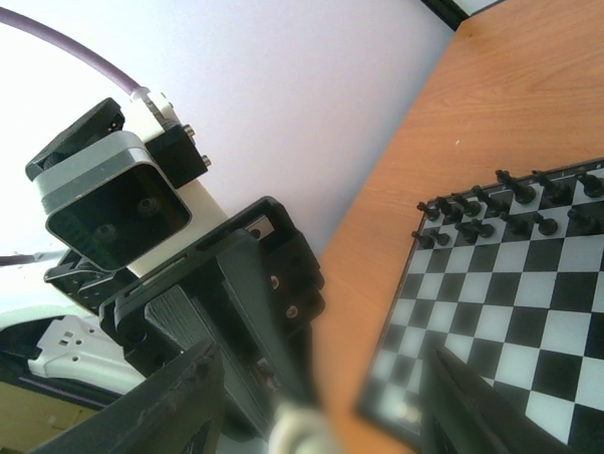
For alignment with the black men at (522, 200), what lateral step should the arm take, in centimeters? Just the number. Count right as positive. 18.9
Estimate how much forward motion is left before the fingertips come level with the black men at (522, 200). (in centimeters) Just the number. 27.7
